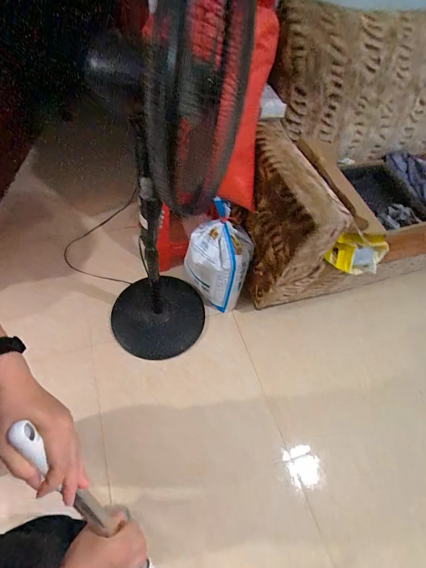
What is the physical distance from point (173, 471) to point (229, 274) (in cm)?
70.8

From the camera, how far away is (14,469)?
30.1 centimetres

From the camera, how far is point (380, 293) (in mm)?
1451

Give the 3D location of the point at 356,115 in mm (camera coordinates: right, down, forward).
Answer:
(573, -675, 1184)

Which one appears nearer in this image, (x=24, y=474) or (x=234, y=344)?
(x=24, y=474)

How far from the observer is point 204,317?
1.346 m

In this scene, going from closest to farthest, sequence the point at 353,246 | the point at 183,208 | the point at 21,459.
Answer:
the point at 21,459
the point at 353,246
the point at 183,208

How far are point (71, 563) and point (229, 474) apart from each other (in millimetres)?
760

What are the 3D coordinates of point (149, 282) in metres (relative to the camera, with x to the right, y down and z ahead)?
(-0.297, -0.008, 1.378)

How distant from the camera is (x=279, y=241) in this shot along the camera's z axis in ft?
3.296

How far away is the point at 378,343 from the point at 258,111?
1.058 metres

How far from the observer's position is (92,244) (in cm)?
150.7

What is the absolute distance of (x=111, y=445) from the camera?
3.355 ft

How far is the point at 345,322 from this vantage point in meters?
1.394

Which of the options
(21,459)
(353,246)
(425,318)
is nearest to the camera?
(21,459)

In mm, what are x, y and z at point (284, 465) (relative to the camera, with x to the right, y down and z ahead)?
(251, 640, 1043)

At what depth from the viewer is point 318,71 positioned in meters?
1.012

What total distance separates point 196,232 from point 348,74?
763mm

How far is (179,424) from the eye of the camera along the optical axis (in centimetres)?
107.3

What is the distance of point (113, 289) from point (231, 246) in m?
0.623

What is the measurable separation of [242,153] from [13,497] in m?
1.337

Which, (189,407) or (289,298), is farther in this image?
(289,298)

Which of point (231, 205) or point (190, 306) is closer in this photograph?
point (231, 205)
